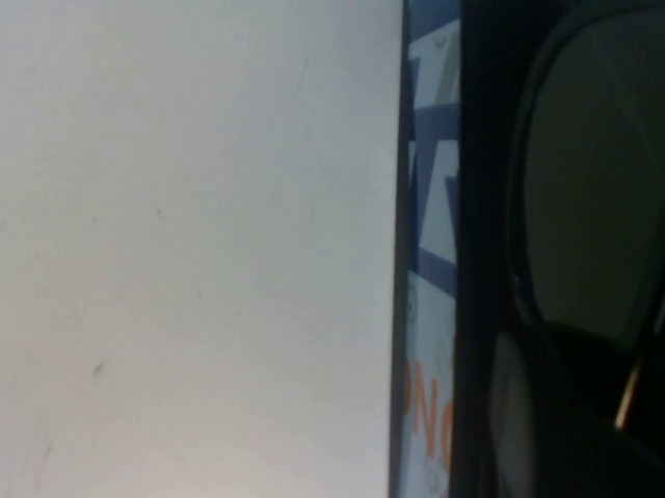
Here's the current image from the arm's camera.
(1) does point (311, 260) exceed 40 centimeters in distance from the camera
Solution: nope
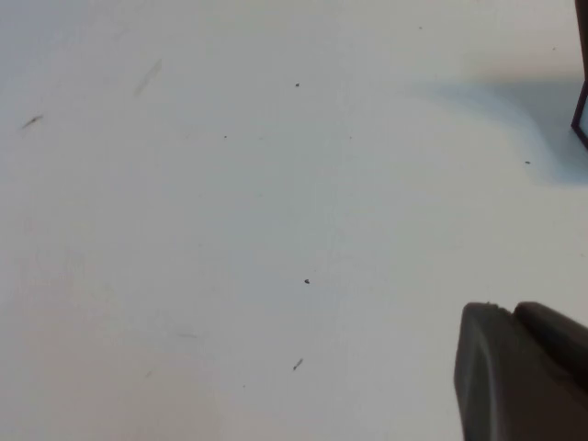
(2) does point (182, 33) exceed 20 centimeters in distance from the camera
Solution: yep
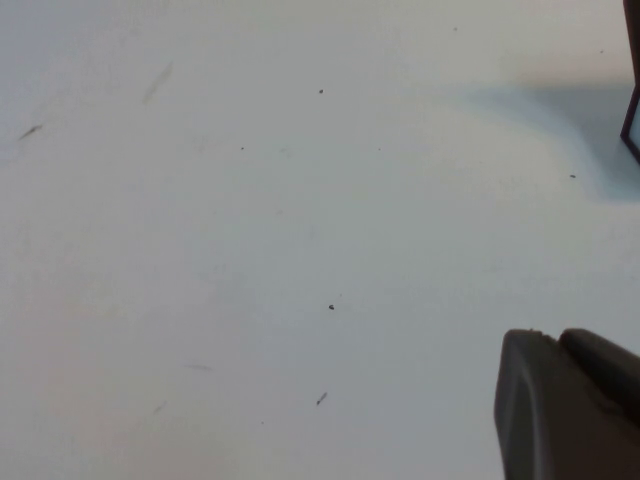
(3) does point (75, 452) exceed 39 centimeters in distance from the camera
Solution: nope
